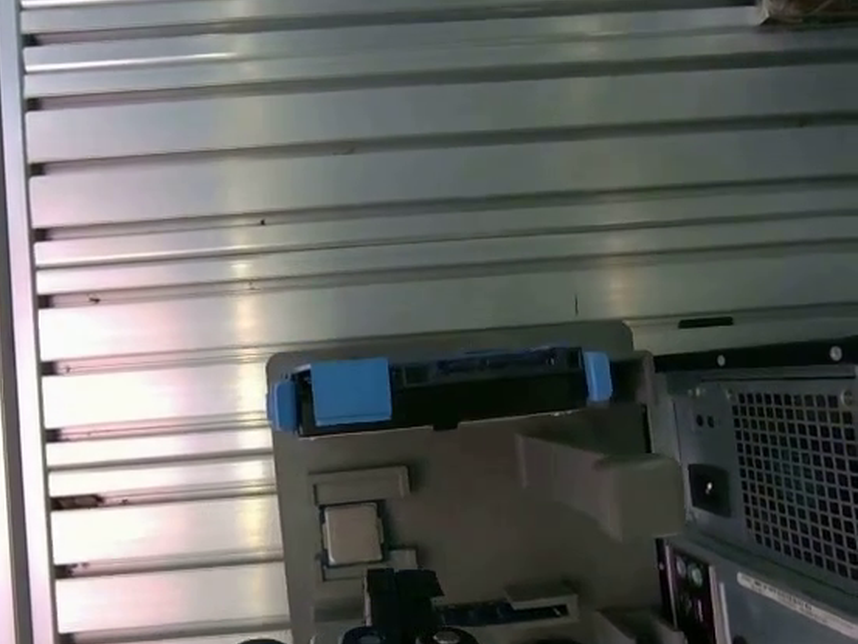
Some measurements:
**Question:** 7 cm of clearance, enough for the small square chip?
**Answer:** Yes

**Question:** Depth to the blue rail, please.
**Answer:** Around 20.6 cm

**Question:** what depth is the small square chip at
**Answer:** Around 34.6 cm

